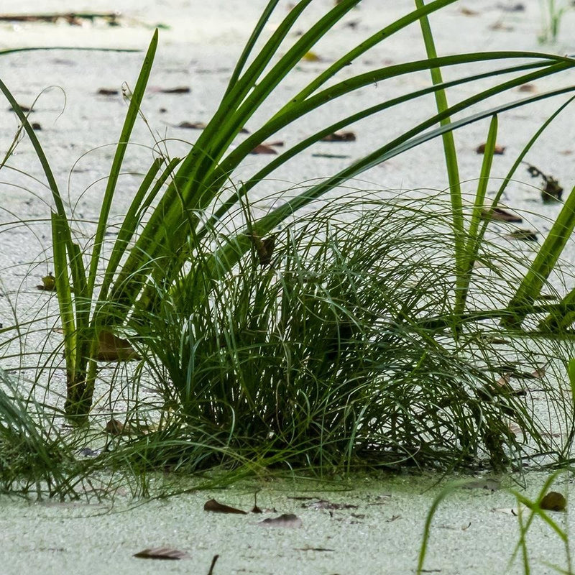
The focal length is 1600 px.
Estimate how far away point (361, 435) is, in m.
2.247
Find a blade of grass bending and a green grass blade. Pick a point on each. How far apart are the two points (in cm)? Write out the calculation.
Blade of grass bending: at (345, 121), depth ≈ 230.2 cm
Green grass blade: at (120, 159), depth ≈ 240.0 cm
Difference in the image plane ≈ 33.7 cm
Depth difference = 240.0 − 230.2 = 9.8 cm
Total distance = √(difference in the image plane² + depth difference²) = √(33.7² + 9.8²) = 35.1 cm
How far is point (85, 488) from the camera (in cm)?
211.7
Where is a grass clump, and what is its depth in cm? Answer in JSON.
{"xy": [336, 354], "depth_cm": 227.9}
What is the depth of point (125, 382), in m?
2.545
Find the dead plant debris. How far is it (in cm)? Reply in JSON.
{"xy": [162, 553], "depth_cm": 198.0}
